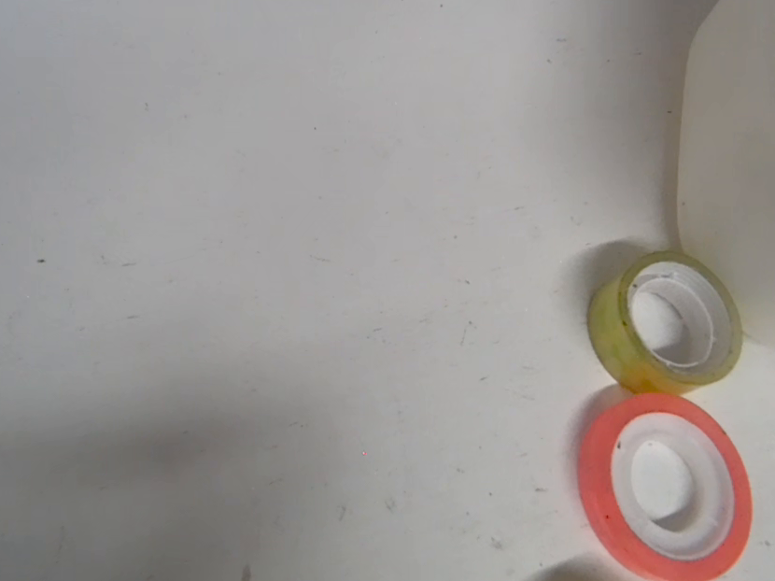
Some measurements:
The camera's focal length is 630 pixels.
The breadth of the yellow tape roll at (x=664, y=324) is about 46 mm.
